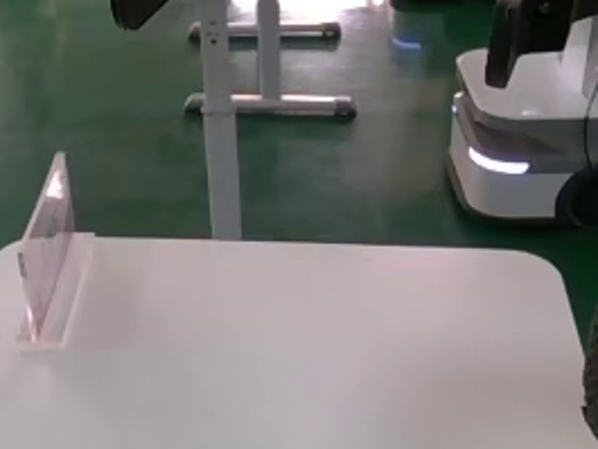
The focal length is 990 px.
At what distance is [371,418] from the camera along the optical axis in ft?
1.846

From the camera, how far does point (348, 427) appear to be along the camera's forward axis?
1.815ft

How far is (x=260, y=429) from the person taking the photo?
54.3 cm

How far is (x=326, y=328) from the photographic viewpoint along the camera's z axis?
2.067 ft

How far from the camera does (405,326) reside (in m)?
0.639

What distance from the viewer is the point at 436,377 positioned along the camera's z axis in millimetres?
598
